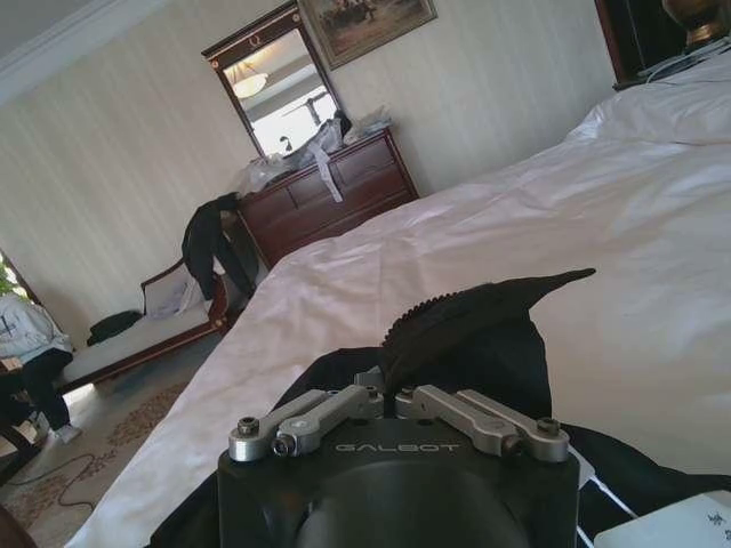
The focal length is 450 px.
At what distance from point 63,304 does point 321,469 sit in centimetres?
455.8

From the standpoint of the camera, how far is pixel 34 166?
11.570ft

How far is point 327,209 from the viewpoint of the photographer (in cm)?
301.6

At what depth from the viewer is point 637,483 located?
0.870ft

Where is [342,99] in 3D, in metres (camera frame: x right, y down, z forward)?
(-0.130, -1.291, 3.246)

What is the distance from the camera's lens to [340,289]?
977mm

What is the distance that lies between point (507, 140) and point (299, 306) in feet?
9.151

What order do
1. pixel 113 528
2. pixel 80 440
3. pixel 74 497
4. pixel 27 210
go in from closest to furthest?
pixel 113 528 → pixel 74 497 → pixel 80 440 → pixel 27 210

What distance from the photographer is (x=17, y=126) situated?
343.1 cm

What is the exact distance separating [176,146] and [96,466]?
2.276 m

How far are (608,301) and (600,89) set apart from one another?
3.305 m

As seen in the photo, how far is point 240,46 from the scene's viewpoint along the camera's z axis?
3125 mm

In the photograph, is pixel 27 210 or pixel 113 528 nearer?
pixel 113 528

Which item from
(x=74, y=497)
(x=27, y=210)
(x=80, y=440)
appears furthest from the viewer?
(x=27, y=210)

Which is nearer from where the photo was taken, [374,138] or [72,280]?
[374,138]

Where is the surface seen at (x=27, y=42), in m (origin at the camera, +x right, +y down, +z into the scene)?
(-2.374, -1.679, 3.176)

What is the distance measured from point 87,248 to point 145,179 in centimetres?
81.6

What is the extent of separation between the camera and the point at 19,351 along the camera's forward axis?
3106 mm

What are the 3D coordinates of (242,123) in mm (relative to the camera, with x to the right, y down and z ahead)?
(-866, -1134, 3293)

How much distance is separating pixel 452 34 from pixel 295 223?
1.707m

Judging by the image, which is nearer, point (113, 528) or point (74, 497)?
point (113, 528)

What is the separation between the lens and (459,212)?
1.129 meters

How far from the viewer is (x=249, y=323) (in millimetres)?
1058
